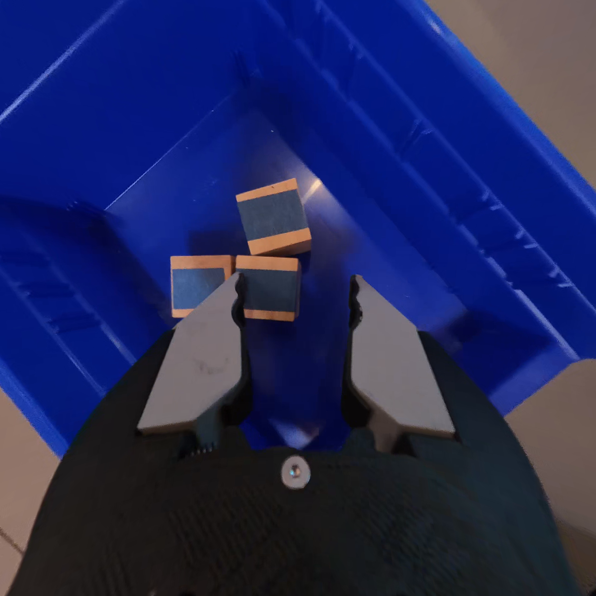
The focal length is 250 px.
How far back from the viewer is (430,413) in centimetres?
6.5

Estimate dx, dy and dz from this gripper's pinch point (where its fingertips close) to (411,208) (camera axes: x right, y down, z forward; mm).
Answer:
(75, -44, 11)

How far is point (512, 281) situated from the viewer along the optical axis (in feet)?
0.455

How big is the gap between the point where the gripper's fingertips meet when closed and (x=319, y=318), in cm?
5.4

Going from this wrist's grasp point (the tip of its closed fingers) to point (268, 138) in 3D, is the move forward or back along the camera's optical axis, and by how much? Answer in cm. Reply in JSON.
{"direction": "forward", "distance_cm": 3.9}

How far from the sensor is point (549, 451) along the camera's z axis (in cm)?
18.9

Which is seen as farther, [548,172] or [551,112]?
[551,112]

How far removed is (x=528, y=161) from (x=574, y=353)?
108mm

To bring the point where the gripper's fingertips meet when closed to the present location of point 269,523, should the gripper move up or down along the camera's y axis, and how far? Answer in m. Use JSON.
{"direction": "down", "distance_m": 0.053}

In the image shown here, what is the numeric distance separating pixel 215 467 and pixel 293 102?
0.227 metres

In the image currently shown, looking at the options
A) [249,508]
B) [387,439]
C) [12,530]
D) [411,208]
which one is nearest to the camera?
[249,508]

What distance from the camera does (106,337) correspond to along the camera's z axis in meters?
0.142

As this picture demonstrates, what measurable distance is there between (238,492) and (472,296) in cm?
18.7

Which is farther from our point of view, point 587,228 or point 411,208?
point 411,208

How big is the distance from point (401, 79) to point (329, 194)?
0.085 metres

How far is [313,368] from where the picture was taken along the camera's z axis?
195 millimetres

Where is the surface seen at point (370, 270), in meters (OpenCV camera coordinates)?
(0.055, -0.021, 0.191)

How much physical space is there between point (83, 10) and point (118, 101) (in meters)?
0.038

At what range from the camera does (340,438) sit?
0.196 metres

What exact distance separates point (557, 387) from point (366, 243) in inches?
7.10

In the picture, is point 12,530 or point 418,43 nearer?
point 418,43

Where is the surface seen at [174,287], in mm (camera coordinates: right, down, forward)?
(-77, -7, 156)

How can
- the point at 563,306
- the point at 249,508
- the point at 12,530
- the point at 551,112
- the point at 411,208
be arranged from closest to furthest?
the point at 249,508, the point at 563,306, the point at 411,208, the point at 551,112, the point at 12,530

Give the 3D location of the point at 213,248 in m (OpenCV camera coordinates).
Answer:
(-0.066, -0.039, 0.196)

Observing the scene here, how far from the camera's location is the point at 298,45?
14.4 cm

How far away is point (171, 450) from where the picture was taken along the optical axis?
0.186 feet

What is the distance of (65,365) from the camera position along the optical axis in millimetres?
116
